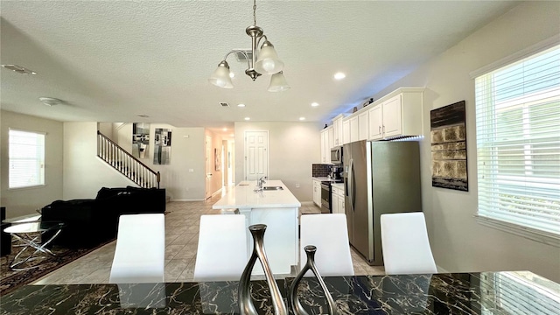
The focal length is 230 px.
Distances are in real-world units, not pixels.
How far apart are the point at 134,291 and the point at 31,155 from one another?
7.75m

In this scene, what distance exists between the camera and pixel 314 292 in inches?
44.1

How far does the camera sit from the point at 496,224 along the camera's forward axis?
6.55ft

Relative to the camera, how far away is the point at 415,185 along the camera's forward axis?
3008 millimetres

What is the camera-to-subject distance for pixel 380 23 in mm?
2012

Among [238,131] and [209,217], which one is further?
[238,131]

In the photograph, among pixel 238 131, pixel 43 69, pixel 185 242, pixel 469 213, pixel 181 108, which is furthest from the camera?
pixel 238 131

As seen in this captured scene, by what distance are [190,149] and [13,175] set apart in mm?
4248

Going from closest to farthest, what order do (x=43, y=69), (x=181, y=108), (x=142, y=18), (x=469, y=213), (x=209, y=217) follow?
(x=209, y=217) → (x=142, y=18) → (x=469, y=213) → (x=43, y=69) → (x=181, y=108)

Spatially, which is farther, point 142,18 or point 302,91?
point 302,91

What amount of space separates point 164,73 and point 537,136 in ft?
12.9

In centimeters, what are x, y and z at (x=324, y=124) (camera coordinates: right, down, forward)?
(141, -105, 720)

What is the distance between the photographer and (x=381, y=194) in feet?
9.91

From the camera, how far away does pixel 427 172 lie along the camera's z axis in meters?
2.89

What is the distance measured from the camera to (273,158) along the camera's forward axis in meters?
7.08

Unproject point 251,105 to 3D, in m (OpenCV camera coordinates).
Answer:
(-0.62, -1.13, 4.91)

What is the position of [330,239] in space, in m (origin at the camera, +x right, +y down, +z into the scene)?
(0.34, 0.56, 1.53)

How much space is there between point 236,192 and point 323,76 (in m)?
2.18

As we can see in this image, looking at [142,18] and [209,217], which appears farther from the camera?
[142,18]

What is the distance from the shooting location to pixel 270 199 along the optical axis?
2.87 meters

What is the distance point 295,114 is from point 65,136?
23.4ft

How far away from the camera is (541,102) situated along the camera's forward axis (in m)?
1.69

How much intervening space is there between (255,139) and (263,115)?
1305 mm
